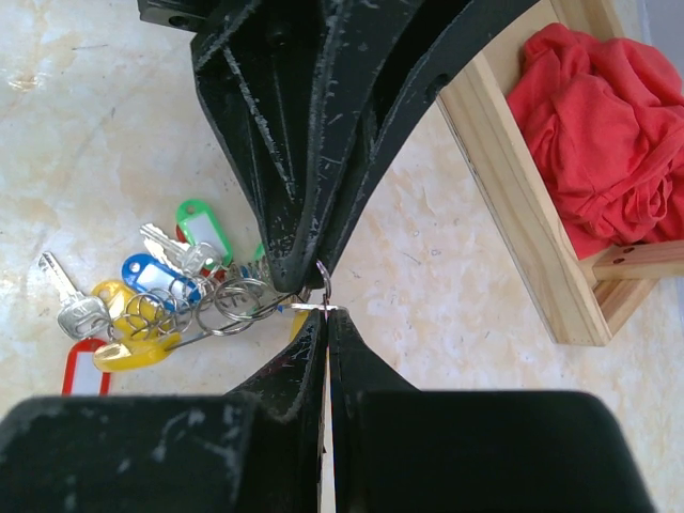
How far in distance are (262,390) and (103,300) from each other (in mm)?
208

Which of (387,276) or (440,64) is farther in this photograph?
(387,276)

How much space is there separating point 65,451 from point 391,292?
31.0 cm

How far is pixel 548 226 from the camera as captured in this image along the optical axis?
1.159 ft

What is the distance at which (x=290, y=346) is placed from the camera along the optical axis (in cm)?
10.5

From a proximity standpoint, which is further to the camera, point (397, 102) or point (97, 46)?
point (97, 46)

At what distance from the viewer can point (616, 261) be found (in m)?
0.436

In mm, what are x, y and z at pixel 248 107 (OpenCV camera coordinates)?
(-29, -47, 127)

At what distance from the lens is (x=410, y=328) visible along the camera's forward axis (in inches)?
13.38

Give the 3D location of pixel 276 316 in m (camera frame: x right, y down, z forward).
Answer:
(-0.045, 0.039, 0.290)

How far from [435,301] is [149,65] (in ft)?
0.897

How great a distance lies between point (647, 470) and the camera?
1.532 ft

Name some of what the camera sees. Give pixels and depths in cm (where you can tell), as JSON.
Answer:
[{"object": "keyring", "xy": [133, 352]}, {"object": "keys", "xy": [160, 273], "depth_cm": 25.9}, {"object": "small thin ring", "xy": [325, 280]}]

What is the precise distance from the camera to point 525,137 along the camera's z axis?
374mm

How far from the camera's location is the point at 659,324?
507 mm

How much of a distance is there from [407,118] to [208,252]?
189 millimetres

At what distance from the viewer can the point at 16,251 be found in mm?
227

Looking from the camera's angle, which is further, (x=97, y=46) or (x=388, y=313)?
(x=388, y=313)
